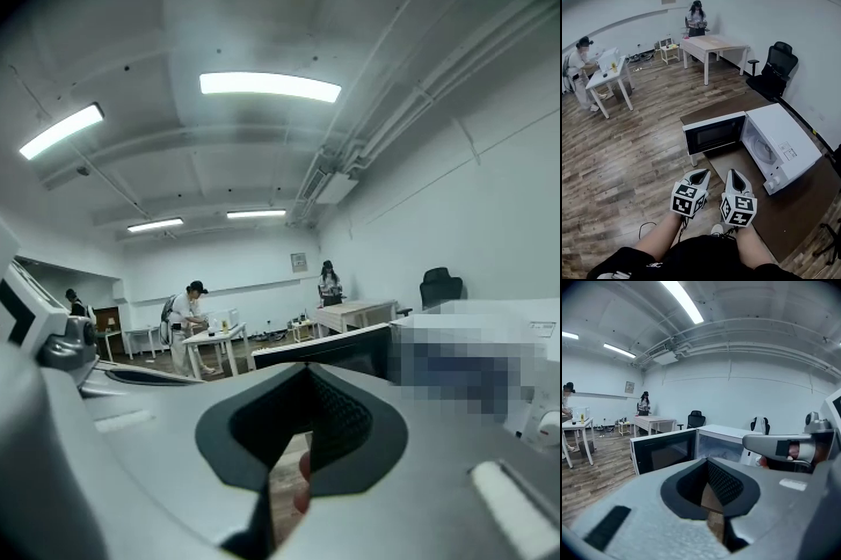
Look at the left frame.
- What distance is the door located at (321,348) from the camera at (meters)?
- roughly 0.39 m
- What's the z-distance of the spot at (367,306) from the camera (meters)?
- roughly 2.22 m
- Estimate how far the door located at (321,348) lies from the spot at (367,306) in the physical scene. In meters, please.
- roughly 2.16 m
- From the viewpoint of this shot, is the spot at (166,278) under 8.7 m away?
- yes
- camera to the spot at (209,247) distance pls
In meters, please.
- roughly 4.76 m
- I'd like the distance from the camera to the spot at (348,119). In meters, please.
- roughly 1.89 m
